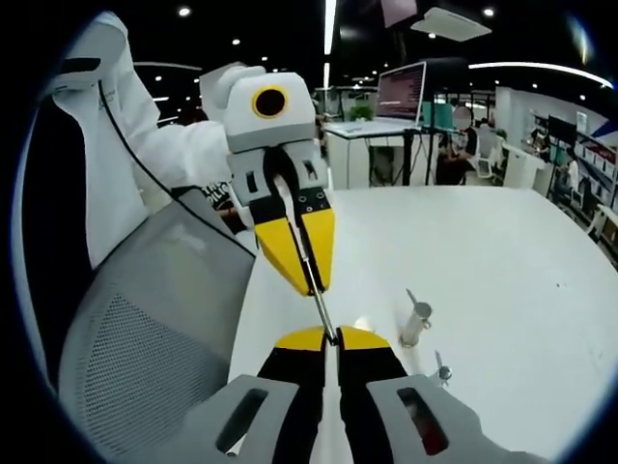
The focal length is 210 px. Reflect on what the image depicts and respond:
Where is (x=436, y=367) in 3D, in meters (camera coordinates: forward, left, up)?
(0.166, -0.128, -0.145)

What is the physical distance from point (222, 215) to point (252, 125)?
2.621 feet

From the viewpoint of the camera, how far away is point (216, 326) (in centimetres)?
23.7

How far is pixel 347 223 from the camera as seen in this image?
1.396 ft

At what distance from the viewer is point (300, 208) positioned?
0.434 ft

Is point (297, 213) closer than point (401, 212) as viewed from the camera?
Yes

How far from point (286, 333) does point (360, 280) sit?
130 millimetres

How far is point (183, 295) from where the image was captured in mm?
216

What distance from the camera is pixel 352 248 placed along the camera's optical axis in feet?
1.17

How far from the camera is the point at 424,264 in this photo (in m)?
0.30

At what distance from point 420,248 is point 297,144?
0.28 meters

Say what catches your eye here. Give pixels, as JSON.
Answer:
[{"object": "thin cotter pin", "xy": [324, 315]}, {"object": "mesh chair", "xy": [145, 357]}]

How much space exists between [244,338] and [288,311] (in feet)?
0.23

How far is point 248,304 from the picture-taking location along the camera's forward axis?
269 millimetres

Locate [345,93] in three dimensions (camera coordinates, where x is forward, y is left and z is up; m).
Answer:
(4.229, -0.585, 3.619)

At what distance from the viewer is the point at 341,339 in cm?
9.5

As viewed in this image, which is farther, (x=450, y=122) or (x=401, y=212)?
(x=450, y=122)

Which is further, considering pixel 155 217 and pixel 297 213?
pixel 155 217
